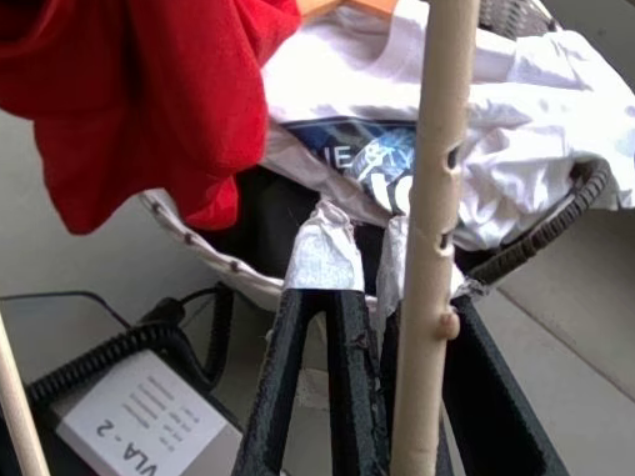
Ranking the basket at pixel (x=548, y=236) and the point at (x=45, y=366) by distance from the camera, which comes out farther? Answer: point at (x=45, y=366)
So how far is the point at (x=529, y=344) from the basket at pixel (x=548, y=236) in inches? Digits only. Answer: 16.9
What's the as-the-crow-flies distance from the white printed T-shirt at pixel (x=508, y=110) to the point at (x=406, y=85) in inches? Digits only. Answer: 3.5
Of the white printed T-shirt at pixel (x=508, y=110) and the point at (x=529, y=344), which has the smaller depth? Answer: white printed T-shirt at pixel (x=508, y=110)
